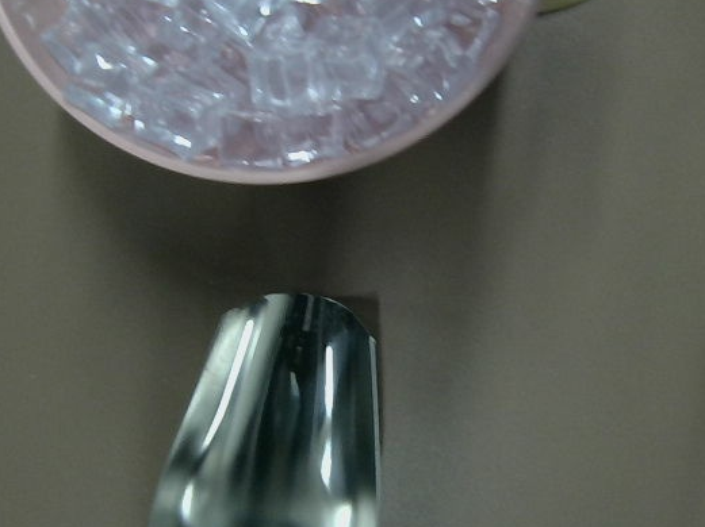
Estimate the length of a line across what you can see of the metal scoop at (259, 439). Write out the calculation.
Physical span ≈ 9.5 cm
Edge pixels: (175, 439), (380, 439)
Apparent span = 380 - 175 = 205 px
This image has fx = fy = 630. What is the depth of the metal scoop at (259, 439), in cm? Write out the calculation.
Distance from the camera = focal length · physical span / apparent span = 630 · 9.5 / 205 = 29.2 cm
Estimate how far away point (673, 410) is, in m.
0.308
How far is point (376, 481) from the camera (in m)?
0.299
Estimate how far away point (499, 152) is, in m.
0.305
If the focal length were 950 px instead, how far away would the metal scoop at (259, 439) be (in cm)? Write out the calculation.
Distance from the camera = focal length · physical span / apparent span = 950 · 9.5 / 205 = 44.0 cm
